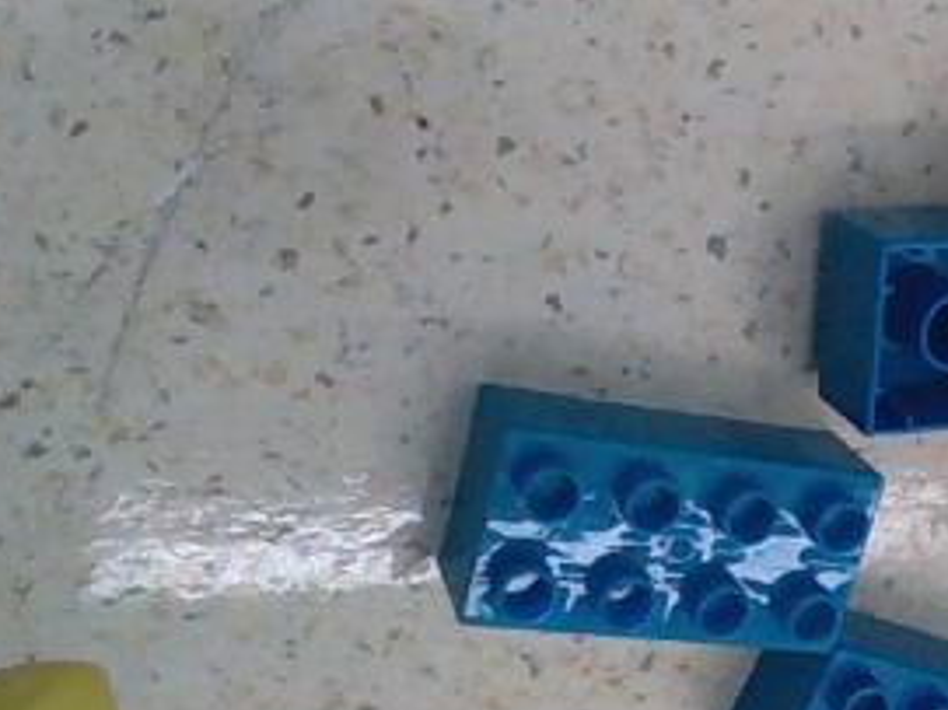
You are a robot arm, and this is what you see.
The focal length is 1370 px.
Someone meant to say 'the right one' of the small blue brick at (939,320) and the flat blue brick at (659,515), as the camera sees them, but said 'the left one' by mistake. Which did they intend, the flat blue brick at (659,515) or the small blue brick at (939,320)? the small blue brick
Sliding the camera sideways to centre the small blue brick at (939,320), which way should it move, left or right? right
